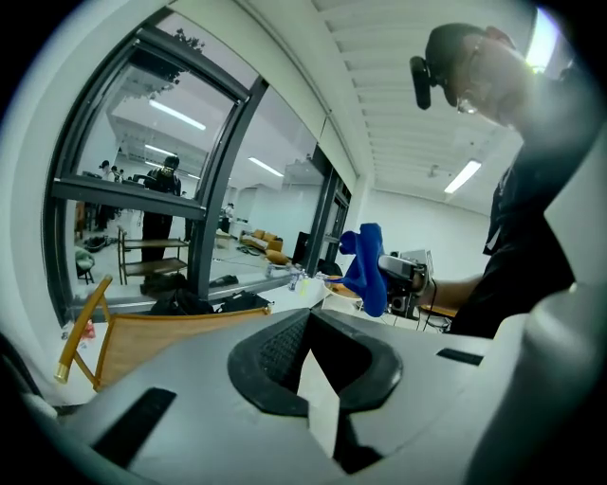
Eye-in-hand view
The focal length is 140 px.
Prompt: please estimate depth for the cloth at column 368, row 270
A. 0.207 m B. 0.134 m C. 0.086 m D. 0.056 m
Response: A

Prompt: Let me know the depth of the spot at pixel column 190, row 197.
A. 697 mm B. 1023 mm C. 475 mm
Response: A

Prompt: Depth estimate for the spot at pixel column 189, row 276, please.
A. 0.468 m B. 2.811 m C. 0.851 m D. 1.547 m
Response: C

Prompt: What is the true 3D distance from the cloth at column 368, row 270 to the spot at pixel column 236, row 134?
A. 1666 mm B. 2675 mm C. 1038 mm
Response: C

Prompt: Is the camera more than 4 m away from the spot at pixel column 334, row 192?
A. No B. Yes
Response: A

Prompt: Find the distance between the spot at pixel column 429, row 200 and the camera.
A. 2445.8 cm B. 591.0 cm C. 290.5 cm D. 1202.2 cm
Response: C

